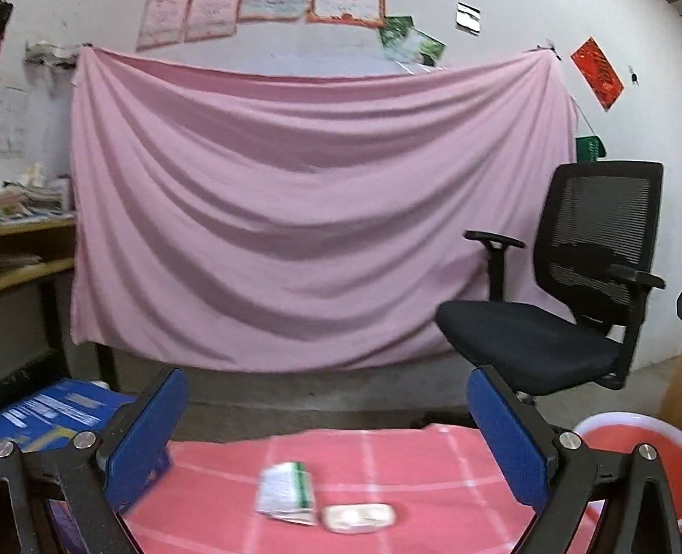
| the crumpled white-and-green wrapper located at (x=287, y=492) camera distance | 249 millimetres |
| the pink sheet located at (x=312, y=211) depth estimate | 962 millimetres |
| camera depth of the small white oval packet located at (x=358, y=517) | 225 millimetres |
| far object pixel (x=118, y=57) vs pixel (x=582, y=414) | pixel (x=582, y=414) |
| farther item, pixel (x=110, y=365) vs pixel (x=86, y=214) | pixel (x=110, y=365) |
| depth at pixel (x=100, y=209) | 832 millimetres |
| camera depth of pixel (x=553, y=183) | 893 millimetres |
| pixel (x=349, y=387) observed depth | 1162 millimetres |
